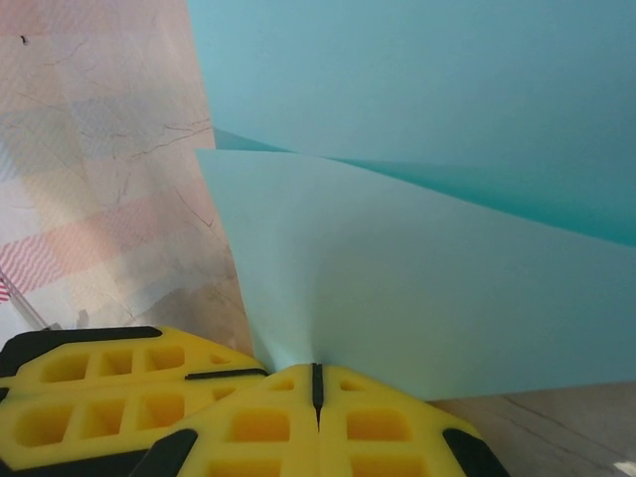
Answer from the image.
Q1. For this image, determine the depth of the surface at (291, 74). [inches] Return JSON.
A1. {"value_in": 2.5}

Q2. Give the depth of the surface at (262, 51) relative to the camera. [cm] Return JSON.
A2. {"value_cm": 6.7}

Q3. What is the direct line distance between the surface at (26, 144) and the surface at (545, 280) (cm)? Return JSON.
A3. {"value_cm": 22.8}

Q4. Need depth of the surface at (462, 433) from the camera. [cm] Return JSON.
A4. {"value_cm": 6.2}

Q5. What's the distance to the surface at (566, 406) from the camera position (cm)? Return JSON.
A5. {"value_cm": 5.6}

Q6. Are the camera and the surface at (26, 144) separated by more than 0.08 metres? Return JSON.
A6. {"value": true}

